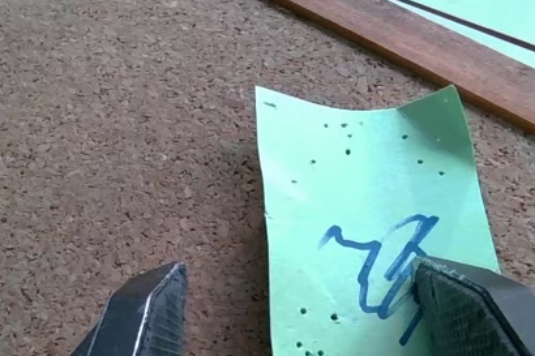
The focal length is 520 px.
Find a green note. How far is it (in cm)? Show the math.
Pixel: (372, 189)
Edge pixels: (269, 263), (494, 247)
Size in the image = sqrt((494 - 269)^2 + (263 - 247)^2) = 226 px
True size: about 4.8 cm
Distance from the camera = focal length * true size / size in the image = 520 * 4.8 / 226 = 11.0 cm
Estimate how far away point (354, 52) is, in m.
0.14
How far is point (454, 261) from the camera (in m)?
0.10
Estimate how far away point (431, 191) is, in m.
0.12
